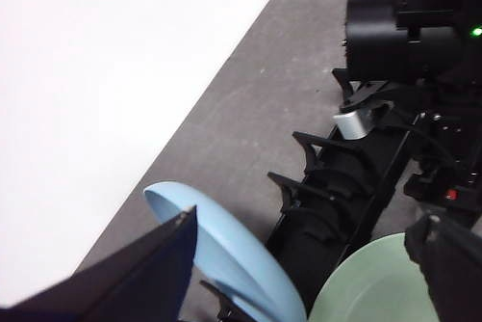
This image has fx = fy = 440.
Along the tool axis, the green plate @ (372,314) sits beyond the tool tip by 8.7 inches.
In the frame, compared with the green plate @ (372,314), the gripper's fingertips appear higher.
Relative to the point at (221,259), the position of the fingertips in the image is higher.
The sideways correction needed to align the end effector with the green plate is 2.5 inches to the right.
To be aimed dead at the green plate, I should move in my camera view down.
